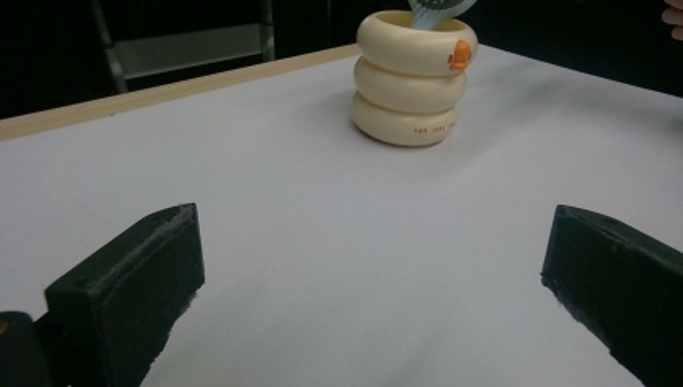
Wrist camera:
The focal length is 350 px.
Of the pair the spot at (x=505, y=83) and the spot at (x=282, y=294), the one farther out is the spot at (x=505, y=83).
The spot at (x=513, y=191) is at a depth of 11.3 in.
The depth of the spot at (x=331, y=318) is 7.2 in.
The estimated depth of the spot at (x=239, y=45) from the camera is 71.0 in.
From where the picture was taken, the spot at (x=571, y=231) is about 3.0 in away.
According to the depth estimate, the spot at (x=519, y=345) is 7.0 in from the camera.
